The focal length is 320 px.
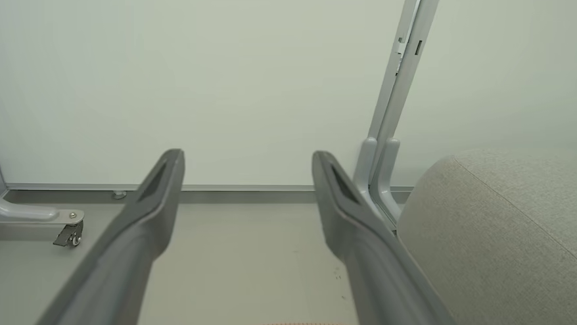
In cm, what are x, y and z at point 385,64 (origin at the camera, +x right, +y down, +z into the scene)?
(23.2, -23.7, 80.4)

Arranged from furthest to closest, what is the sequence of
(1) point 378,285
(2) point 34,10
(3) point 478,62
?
(3) point 478,62, (2) point 34,10, (1) point 378,285

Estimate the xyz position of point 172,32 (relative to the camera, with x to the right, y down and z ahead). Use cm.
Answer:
(-24.3, -27.6, 63.8)

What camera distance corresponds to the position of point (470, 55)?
0.843m

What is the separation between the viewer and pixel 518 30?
836 millimetres

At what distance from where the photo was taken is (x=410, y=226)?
0.714 metres

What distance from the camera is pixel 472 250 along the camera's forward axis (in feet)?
1.845

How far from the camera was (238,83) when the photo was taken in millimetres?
733

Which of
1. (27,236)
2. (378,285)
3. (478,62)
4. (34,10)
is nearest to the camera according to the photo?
(378,285)

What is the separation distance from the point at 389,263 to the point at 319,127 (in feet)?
2.584

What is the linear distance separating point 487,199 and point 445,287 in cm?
17.2

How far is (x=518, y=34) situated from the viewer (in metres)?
0.842

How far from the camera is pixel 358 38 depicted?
0.752m

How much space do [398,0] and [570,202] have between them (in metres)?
0.495

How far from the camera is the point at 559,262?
458 millimetres

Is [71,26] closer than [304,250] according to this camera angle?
Yes

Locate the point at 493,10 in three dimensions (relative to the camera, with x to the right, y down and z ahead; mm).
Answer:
(480, -357, 795)

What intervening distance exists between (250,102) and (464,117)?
1.942ft

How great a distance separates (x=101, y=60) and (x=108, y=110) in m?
0.119

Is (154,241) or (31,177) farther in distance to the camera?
(31,177)

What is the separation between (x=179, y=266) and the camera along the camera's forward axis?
713 millimetres

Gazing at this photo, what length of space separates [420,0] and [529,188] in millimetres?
456

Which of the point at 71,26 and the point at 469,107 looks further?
the point at 469,107
